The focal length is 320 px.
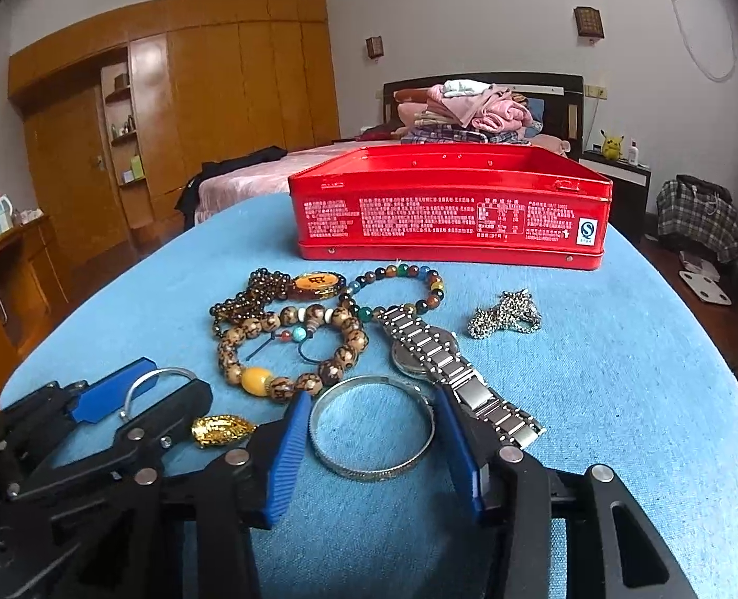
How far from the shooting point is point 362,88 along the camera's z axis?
9.946ft

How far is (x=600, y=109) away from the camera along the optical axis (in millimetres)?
1494

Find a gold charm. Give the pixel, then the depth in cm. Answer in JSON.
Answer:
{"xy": [221, 430], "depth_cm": 11.1}

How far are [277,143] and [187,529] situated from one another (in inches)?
144.31

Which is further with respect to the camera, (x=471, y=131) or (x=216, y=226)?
(x=471, y=131)

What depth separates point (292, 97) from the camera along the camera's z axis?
3.018 meters

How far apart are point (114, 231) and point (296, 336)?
144.31 inches

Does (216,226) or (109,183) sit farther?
(109,183)

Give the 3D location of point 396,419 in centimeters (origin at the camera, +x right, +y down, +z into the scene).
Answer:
(1.1, 4.6, 11.8)

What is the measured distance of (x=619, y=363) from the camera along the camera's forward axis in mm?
121

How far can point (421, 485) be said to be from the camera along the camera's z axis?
0.092 metres

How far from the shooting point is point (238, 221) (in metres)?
0.405

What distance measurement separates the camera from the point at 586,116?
5.247ft

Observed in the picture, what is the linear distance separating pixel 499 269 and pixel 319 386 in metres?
0.151

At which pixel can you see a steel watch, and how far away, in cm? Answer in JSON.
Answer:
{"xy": [441, 364], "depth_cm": 13.0}

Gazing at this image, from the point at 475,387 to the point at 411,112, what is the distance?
196.8cm

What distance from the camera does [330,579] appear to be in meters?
0.066

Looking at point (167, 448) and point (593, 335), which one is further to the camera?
point (593, 335)

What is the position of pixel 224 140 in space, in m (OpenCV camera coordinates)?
(-1.447, -1.618, 2.727)

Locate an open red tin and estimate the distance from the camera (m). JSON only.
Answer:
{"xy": [451, 218], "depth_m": 0.210}
